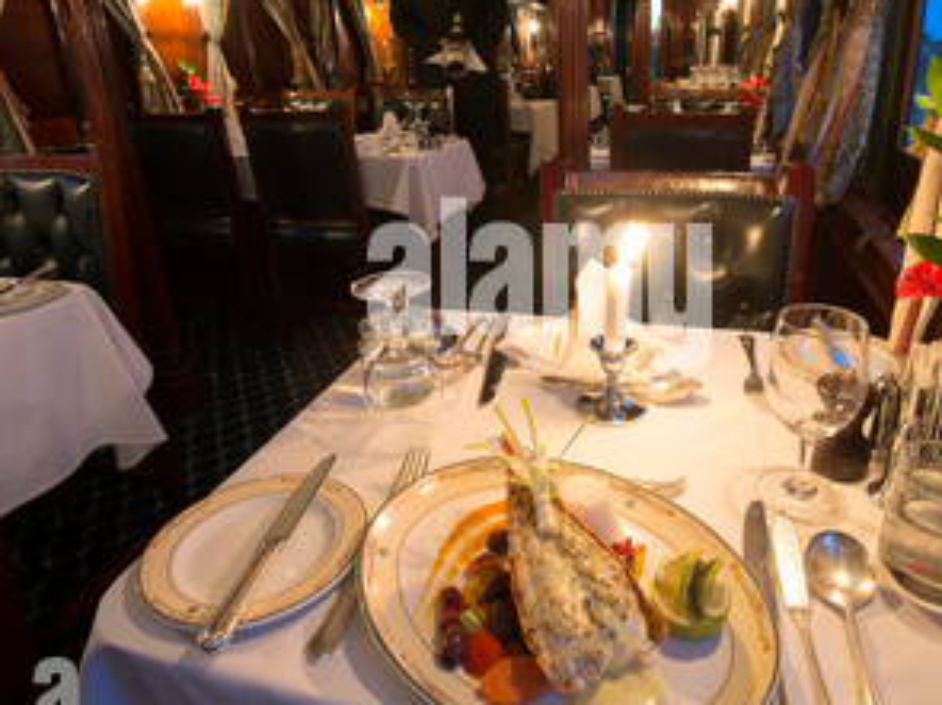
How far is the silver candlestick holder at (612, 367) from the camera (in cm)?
98.1
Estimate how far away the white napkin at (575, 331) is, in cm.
108.3
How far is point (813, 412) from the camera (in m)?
0.783
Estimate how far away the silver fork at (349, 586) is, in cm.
59.5
